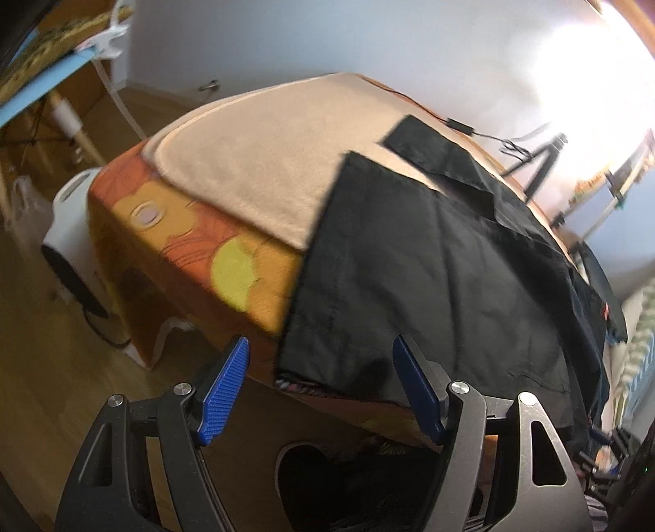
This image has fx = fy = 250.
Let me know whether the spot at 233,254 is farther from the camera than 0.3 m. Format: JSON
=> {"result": false}
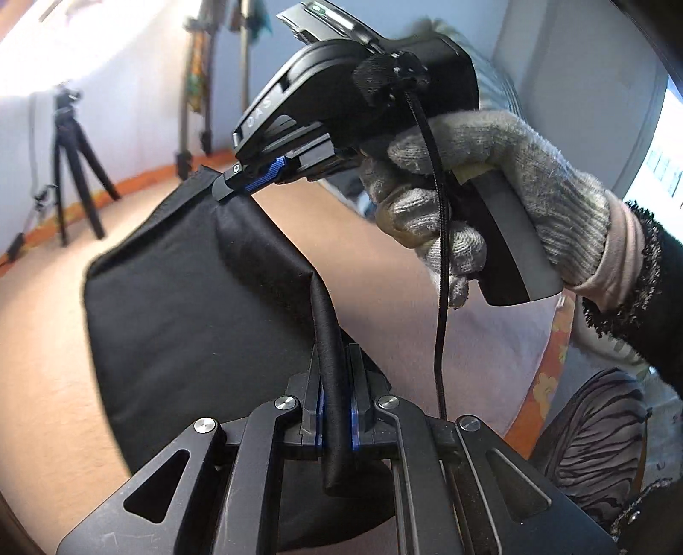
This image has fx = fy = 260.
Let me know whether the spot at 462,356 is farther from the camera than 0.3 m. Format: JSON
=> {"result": false}
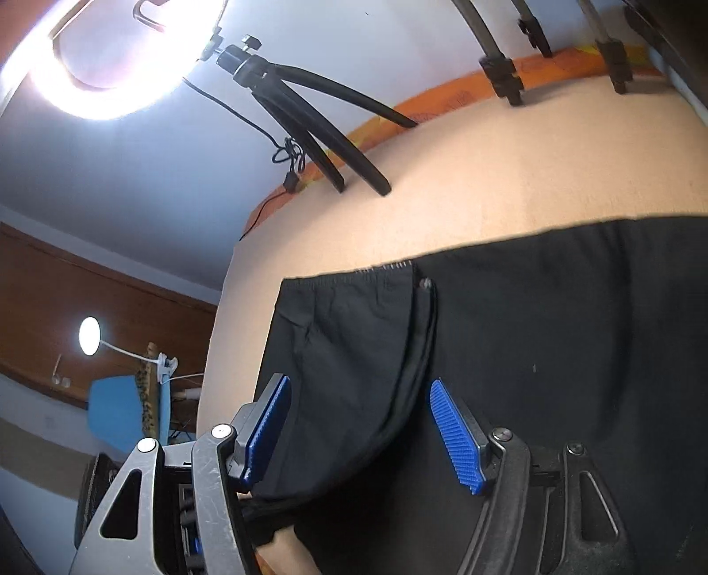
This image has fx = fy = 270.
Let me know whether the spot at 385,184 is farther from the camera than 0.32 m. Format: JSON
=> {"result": false}
